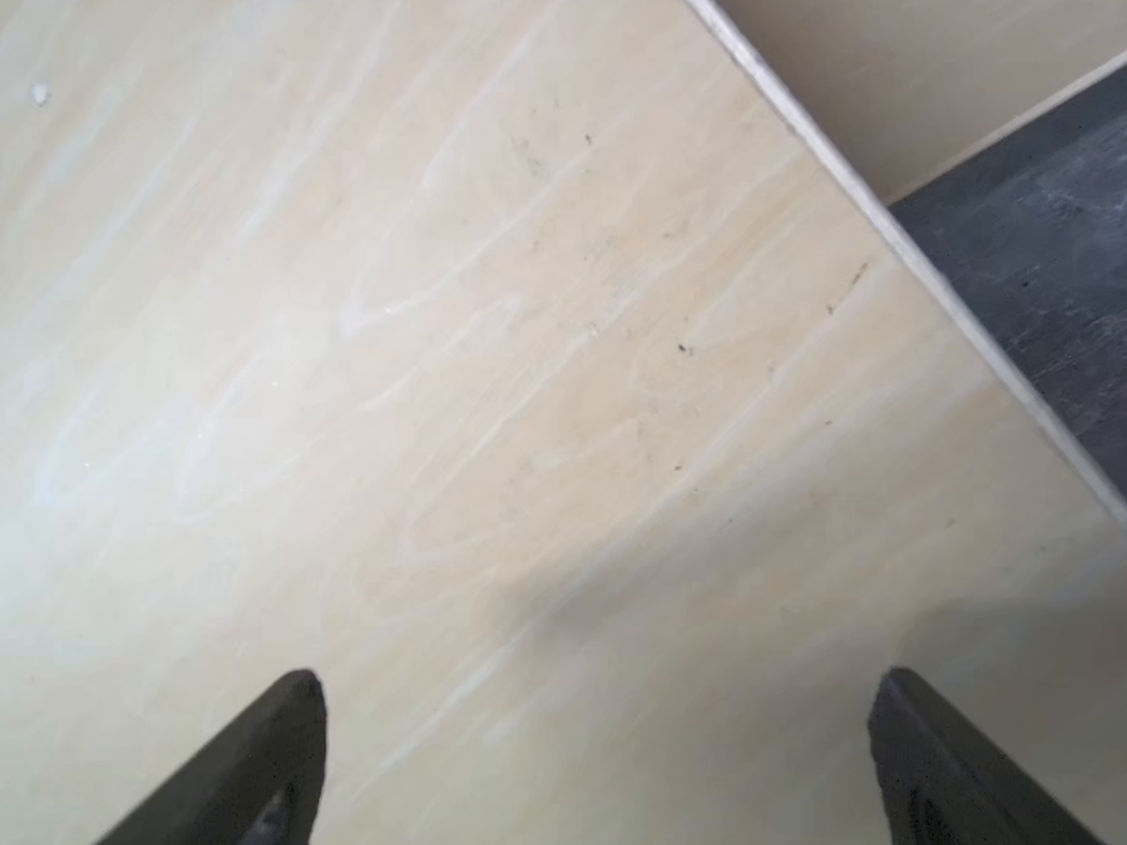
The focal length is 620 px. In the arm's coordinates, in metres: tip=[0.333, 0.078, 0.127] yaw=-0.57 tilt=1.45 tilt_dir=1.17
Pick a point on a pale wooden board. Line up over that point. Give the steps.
Pale wooden board: pixel (398, 352)
Going straight down, the gripper lands at: (871, 822)
Gap right in the image ≈ -0.013 m
Gap up in the image ≈ 0.062 m
Image right, in the arm's axes = (cos(yaw), sin(yaw)) = (cos(-0.57), sin(-0.57)) = (0.842, -0.540)
Image up, in the arm's axes = (-sin(yaw), cos(yaw)) = (0.540, 0.842)
Move = gap right × image right + gap up × image up = -0.013 × (0.842, -0.540) + 0.062 × (0.540, 0.842) = (0.023, 0.059) m
New position = tip + move = (0.333, 0.078) + (0.023, 0.059) = (0.356, 0.137) m
Length of the move = √(0.023² + 0.059²) = 0.063 m
Lined up to begin with (within 0.02 m)? 0.063 ≥ 0.02, so no
